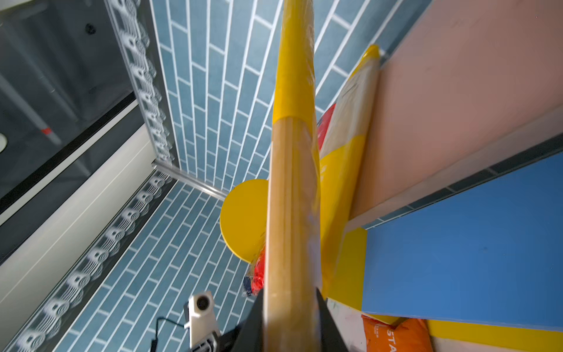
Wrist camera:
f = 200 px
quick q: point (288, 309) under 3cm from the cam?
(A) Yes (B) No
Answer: B
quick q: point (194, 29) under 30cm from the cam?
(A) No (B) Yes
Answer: A
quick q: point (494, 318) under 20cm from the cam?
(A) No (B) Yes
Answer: A
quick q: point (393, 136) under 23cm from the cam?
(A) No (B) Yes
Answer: B
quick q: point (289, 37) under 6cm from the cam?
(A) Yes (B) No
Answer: B
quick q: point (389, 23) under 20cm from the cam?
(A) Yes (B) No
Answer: B
